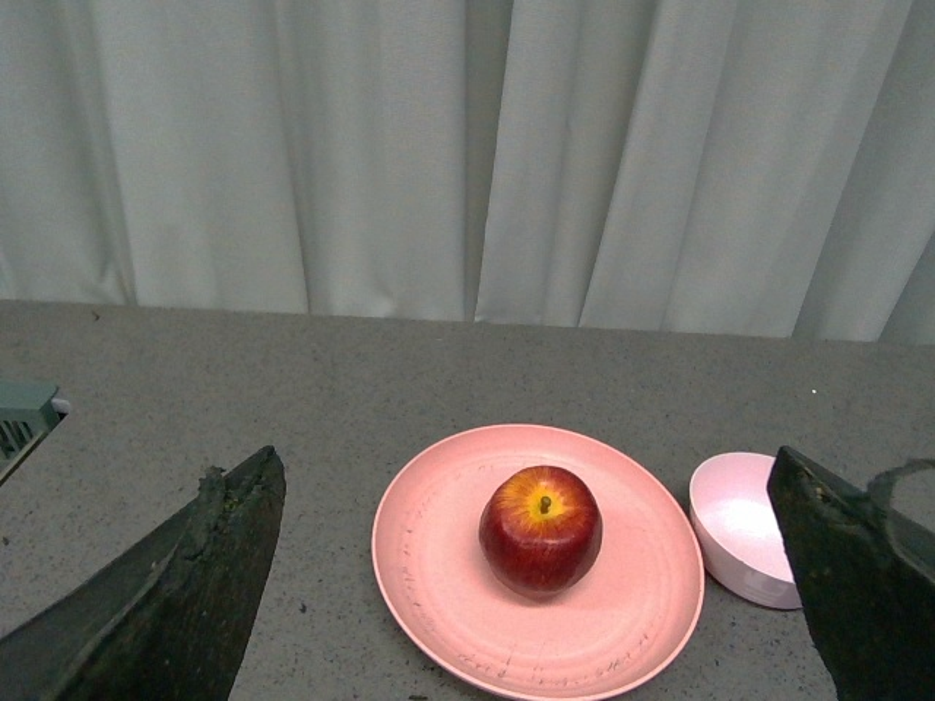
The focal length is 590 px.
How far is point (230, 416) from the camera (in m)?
0.538
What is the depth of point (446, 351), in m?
0.651
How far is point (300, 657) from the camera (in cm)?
35.3
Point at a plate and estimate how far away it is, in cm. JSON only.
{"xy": [589, 643], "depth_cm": 36.8}
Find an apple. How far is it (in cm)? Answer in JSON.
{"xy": [541, 532], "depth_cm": 35.5}
